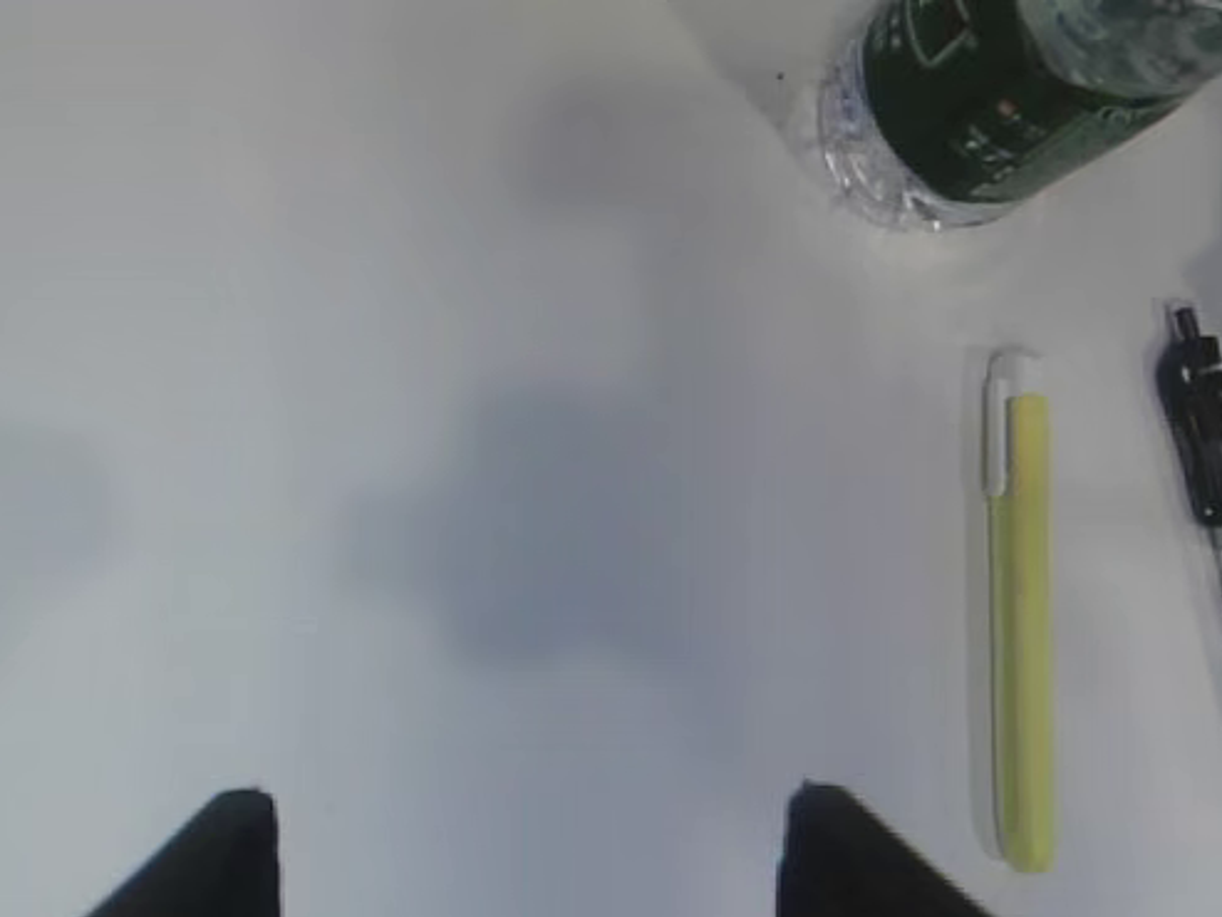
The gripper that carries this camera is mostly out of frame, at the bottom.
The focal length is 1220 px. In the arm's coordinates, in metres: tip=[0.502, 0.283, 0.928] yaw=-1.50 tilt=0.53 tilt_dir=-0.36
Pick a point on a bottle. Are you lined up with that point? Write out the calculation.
Bottle: at (962, 105)
Going straight down, the gripper lands at: (353, 773)
Offset right in the picture ≈ 0.121 m
Offset up in the picture ≈ 0.144 m
Picture right, in the arm's axes = (cos(yaw), sin(yaw)) = (cos(-1.50), sin(-1.50)) = (0.071, -0.997)
Picture up, in the arm's axes = (-sin(yaw), cos(yaw)) = (0.997, 0.071)
Move = offset right * picture right + offset up * picture up = 0.121 * (0.071, -0.997) + 0.144 * (0.997, 0.071) = (0.152, -0.110) m
Goal = tip + move = (0.502, 0.283) + (0.152, -0.110) = (0.654, 0.173) m
Length of the move = sqrt(0.152^2 + (-0.110)^2) = 0.188 m
Lined up (within 0.02 m)? 0.188 >= 0.02, so no
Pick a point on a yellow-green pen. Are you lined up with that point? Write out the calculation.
Yellow-green pen: at (1017, 410)
Going straight down, the gripper lands at: (353, 773)
Offset right in the picture ≈ 0.164 m
Offset up in the picture ≈ 0.090 m
Picture right, in the arm's axes = (cos(yaw), sin(yaw)) = (cos(-1.50), sin(-1.50)) = (0.071, -0.997)
Picture up, in the arm's axes = (-sin(yaw), cos(yaw)) = (0.997, 0.071)
Move = offset right * picture right + offset up * picture up = 0.164 * (0.071, -0.997) + 0.090 * (0.997, 0.071) = (0.101, -0.157) m
Goal = tip + move = (0.502, 0.283) + (0.101, -0.157) = (0.603, 0.126) m
Length of the move = sqrt(0.101^2 + (-0.157)^2) = 0.187 m
Lined up (within 0.02 m)? 0.187 >= 0.02, so no
